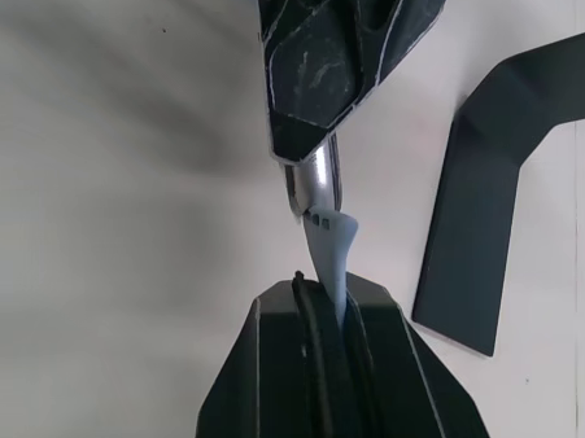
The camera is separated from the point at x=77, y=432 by 11.1cm.
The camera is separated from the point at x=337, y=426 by 6.0cm.
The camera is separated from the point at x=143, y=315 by 12.4cm.
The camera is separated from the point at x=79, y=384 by 11.2cm.
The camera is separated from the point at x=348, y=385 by 6.5cm.
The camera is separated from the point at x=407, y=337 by 7.1cm.
